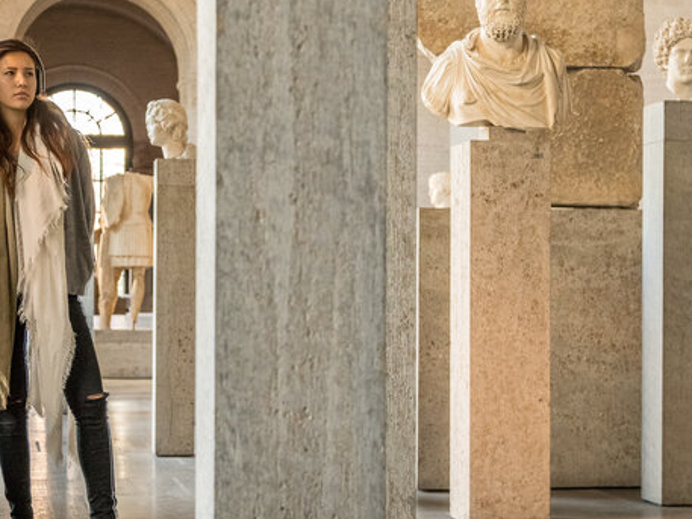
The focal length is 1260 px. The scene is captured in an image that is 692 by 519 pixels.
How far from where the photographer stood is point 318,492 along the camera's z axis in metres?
2.37

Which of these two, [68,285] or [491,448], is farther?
[491,448]

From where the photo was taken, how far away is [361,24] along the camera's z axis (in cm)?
238

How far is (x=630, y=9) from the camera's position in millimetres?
7728

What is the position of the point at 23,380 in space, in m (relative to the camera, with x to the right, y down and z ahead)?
(-1.18, 0.44, 4.58)

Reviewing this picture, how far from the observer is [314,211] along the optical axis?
92.7 inches

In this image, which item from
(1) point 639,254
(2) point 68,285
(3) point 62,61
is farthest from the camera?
(3) point 62,61

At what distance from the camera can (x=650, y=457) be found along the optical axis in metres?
6.49

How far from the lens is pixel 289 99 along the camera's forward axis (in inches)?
92.3

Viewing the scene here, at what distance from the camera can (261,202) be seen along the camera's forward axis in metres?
2.34

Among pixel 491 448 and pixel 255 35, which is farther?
pixel 491 448

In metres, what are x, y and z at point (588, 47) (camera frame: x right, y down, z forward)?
(1.44, -1.27, 7.63)

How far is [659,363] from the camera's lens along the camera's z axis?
6.38 m

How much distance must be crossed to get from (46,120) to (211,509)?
265 centimetres

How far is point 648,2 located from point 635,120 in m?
7.23

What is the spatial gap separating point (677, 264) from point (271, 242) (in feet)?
14.5

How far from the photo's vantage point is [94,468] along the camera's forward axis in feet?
15.1

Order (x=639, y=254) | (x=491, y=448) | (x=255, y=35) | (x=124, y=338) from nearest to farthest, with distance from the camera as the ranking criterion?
(x=255, y=35), (x=491, y=448), (x=639, y=254), (x=124, y=338)

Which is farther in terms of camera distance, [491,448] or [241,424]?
[491,448]

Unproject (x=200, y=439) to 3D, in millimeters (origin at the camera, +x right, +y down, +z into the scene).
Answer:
(-285, 354, 2472)

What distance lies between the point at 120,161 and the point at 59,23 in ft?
11.6

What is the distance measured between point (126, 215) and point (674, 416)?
10025mm

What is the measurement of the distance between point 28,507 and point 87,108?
24.5m
